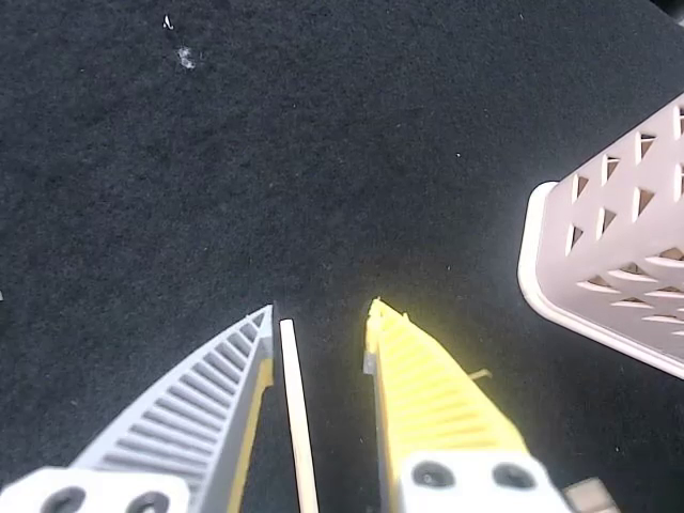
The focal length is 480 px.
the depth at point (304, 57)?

23.9 centimeters

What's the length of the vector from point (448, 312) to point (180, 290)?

10.9 centimeters

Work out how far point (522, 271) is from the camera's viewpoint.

21.9 centimeters

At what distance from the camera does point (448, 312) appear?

20.4 centimeters

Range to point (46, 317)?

16.4 centimeters

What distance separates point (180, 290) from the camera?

17.9 centimeters

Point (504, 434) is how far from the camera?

9.0 centimeters

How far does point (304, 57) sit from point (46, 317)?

16.2 centimeters

